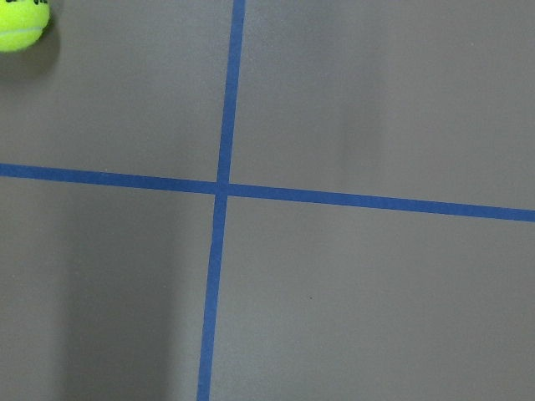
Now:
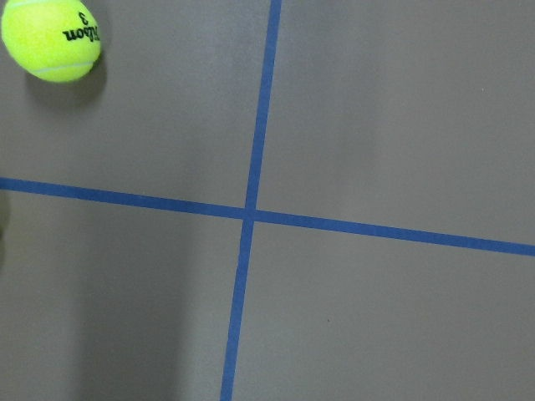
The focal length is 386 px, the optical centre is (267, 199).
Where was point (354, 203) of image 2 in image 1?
[335, 173]
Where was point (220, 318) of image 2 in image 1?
[195, 300]
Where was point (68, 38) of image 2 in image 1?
[8, 1]
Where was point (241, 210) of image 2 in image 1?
[212, 184]
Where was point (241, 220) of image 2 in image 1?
[213, 196]
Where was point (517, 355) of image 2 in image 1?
[512, 328]
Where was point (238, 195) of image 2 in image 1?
[209, 169]
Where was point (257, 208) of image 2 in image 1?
[231, 182]
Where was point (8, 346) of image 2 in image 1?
out of view
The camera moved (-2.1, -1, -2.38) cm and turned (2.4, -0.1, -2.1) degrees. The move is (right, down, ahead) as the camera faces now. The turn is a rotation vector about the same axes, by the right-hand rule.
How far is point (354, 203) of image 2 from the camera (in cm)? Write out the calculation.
Match in image 1: (335, 173)
Lens distortion: small
With the camera's turn undone = (335, 173) rotated by (-2.4, 0.1, 2.1) degrees = (336, 192)
Disparity in x = 336 - 354 = -18 px
Pixels from centre = 336 - 267 = 69 px
Depth = (focal length × move right - pixels from centre × move ahead) / disparity = (386 × (-2.1) - 69 × (-2.38)) / (-18) = (-810.6 - (-164.22)) / (-18) = -646.38 / (-18) = 35.9 cm
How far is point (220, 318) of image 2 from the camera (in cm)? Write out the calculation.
Match in image 1: (195, 300)
Lens distortion: small
With the camera's turn undone = (195, 300) rotated by (-2.4, 0.1, 2.1) degrees = (191, 315)
Disparity in x = 191 - 220 = -29 px
Pixels from centre = 191 - 267 = -76 px
Depth = (focal length × move right - pixels from centre × move ahead) / disparity = (386 × (-2.1) - (-76) × (-2.38)) / (-29) = (-810.6 - 180.88) / (-29) = -991.48 / (-29) = 34.2 cm
